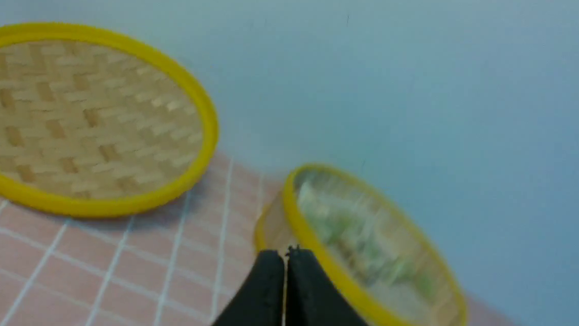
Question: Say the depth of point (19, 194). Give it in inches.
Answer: Somewhere near 14.2 inches.

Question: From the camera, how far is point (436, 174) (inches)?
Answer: Approximately 27.2 inches.

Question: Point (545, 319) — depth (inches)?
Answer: Roughly 33.2 inches from the viewpoint.

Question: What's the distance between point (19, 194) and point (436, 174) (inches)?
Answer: Roughly 21.4 inches in a straight line.

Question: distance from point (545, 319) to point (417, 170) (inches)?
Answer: Around 16.4 inches, point to point.

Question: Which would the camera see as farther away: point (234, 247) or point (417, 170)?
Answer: Probably point (417, 170).

